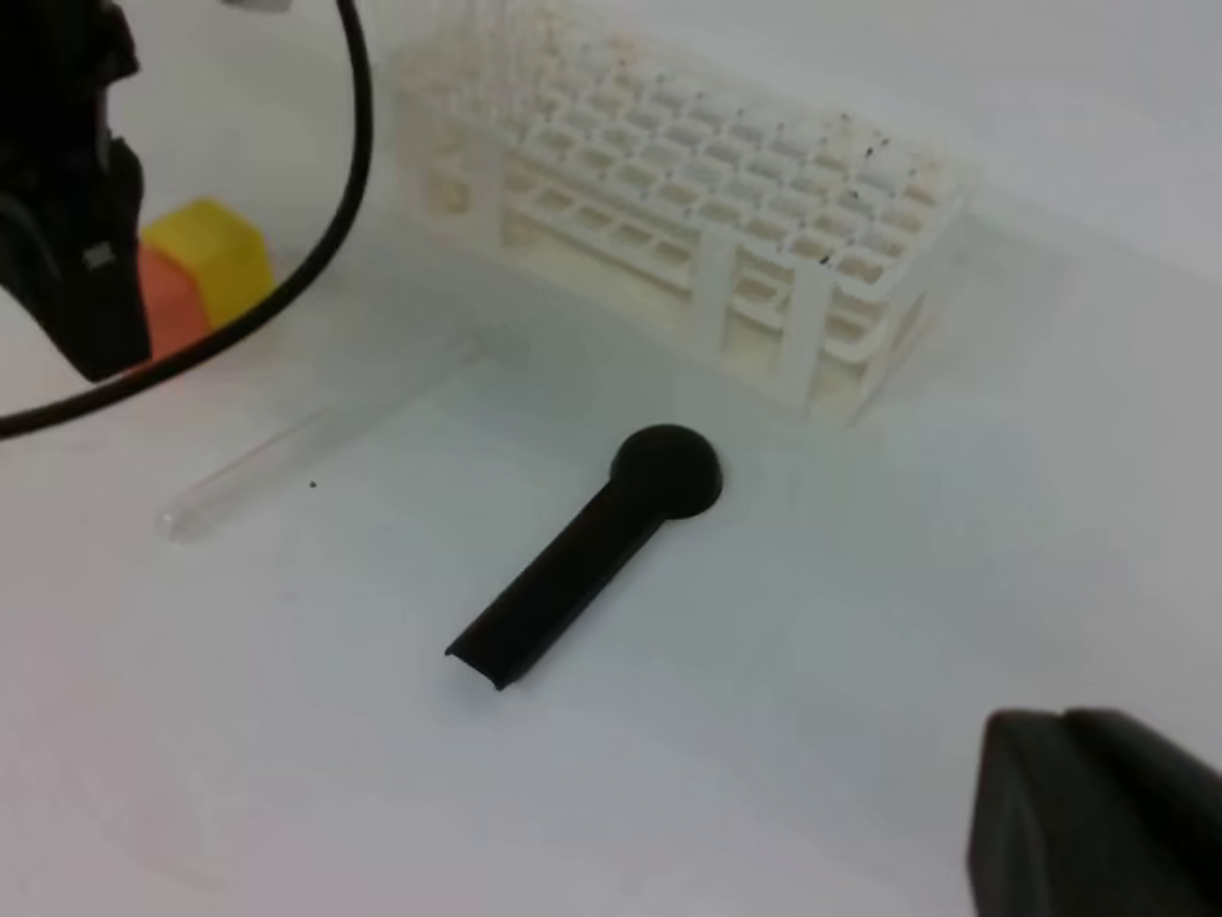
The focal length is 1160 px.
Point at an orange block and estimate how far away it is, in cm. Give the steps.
Position in the image: (176, 310)
Endpoints: (167, 258), (183, 348)
Size in the image = √((183 - 167)² + (348 - 258)²) = 91 px
Actual size ≈ 3.6 cm
Depth = focal length × actual size / size in the image = 1160 × 3.6 / 91 = 45.9 cm
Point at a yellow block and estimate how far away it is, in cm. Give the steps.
Position in the image: (201, 237)
Endpoints: (180, 210), (255, 304)
Size in the image = √((255 - 180)² + (304 - 210)²) = 120 px
Actual size ≈ 4.8 cm
Depth = focal length × actual size / size in the image = 1160 × 4.8 / 120 = 46.4 cm
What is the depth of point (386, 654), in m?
0.389
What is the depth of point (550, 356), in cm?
48.5
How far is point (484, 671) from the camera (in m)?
0.368
